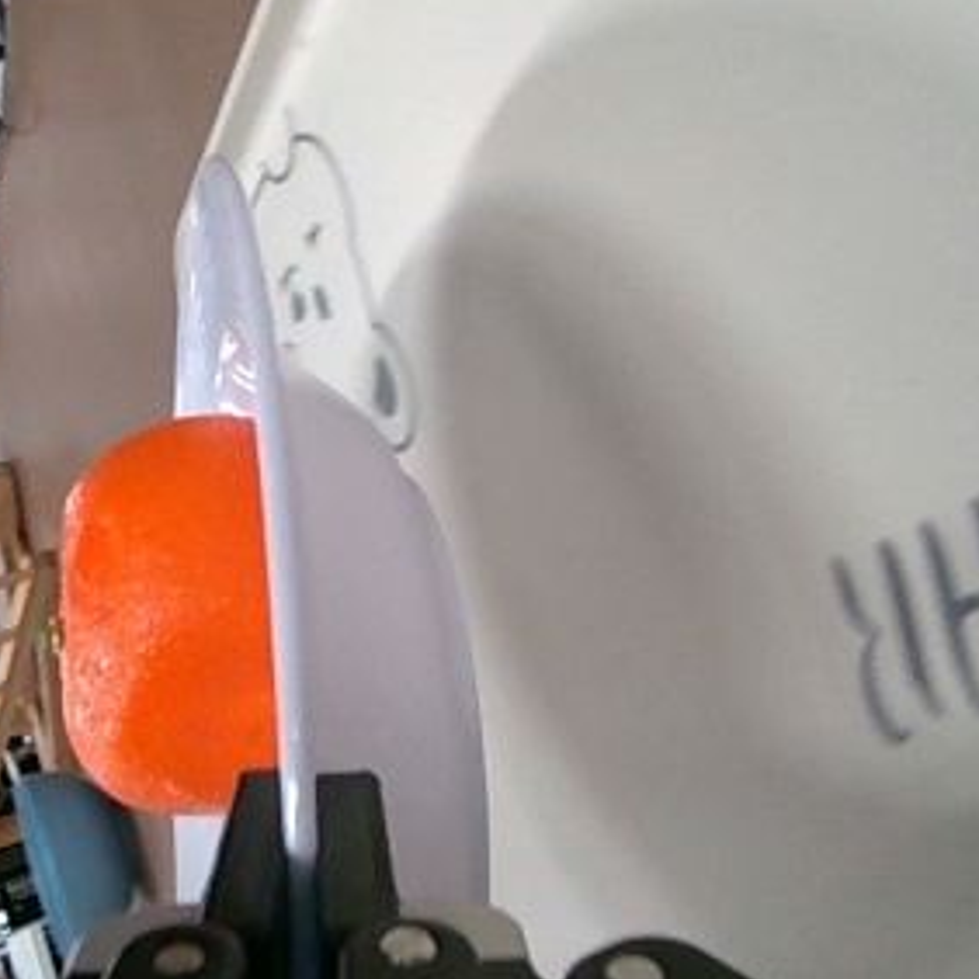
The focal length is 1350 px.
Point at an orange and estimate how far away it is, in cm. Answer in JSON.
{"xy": [164, 553], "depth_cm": 20.1}
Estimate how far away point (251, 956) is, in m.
0.12
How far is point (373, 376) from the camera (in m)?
0.36
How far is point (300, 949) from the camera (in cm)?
13.4
